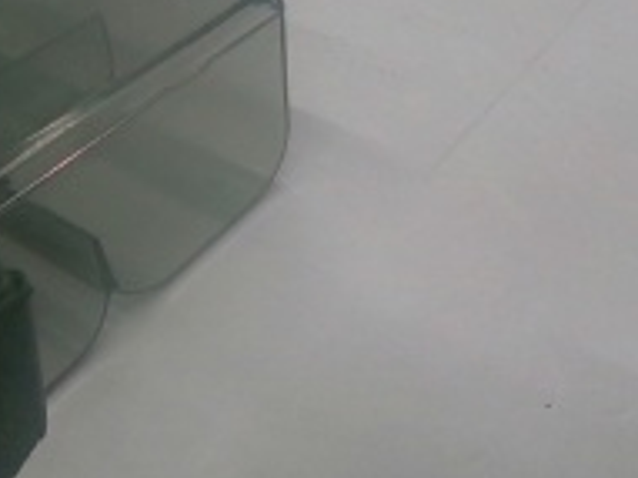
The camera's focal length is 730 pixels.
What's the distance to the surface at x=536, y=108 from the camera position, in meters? 0.204 m.
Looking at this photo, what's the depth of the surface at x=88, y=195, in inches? 5.1 in.
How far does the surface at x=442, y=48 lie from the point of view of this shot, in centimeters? 22.7 cm.
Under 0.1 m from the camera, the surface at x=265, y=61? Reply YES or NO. NO.
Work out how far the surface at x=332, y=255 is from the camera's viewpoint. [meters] 0.166 m.
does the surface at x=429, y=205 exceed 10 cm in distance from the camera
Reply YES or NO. YES.
